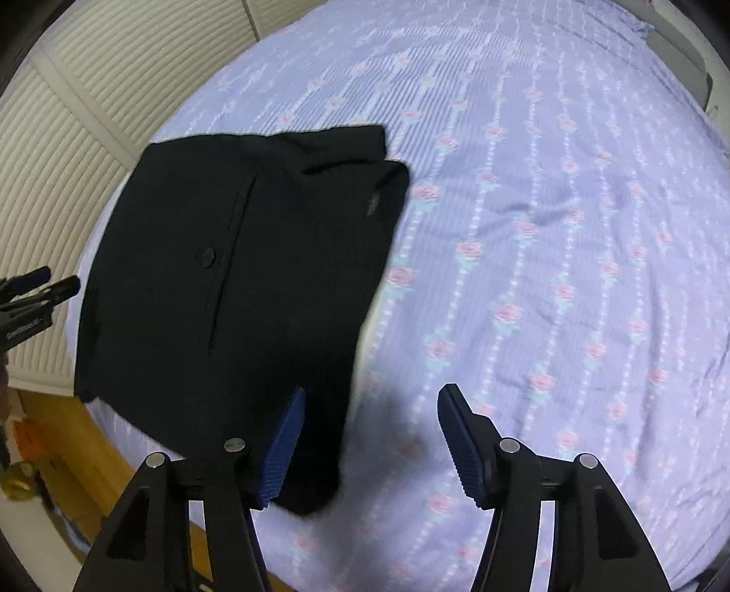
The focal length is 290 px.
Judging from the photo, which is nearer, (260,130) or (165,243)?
(165,243)

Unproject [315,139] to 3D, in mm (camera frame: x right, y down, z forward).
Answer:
(-47, -151, 244)

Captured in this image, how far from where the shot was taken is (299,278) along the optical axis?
197 mm

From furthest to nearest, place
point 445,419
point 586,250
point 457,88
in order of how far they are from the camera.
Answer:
point 457,88 → point 586,250 → point 445,419

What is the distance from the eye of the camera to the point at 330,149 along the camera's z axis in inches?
9.30

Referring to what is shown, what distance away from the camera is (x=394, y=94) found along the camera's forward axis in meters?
0.28

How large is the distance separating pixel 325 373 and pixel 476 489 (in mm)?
128

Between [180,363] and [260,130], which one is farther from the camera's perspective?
[260,130]

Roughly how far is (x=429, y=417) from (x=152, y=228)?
298 mm

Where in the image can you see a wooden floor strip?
(63,438)

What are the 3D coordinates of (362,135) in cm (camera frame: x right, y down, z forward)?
(-0.3, -15.2, 24.2)

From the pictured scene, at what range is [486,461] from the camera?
6.7cm

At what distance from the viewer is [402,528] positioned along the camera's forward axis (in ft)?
0.47

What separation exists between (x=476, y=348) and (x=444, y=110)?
0.839 ft

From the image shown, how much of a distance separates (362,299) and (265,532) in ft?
0.63

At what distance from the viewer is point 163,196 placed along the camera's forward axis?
238mm

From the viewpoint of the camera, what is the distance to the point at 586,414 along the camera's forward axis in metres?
0.16

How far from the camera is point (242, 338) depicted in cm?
18.5
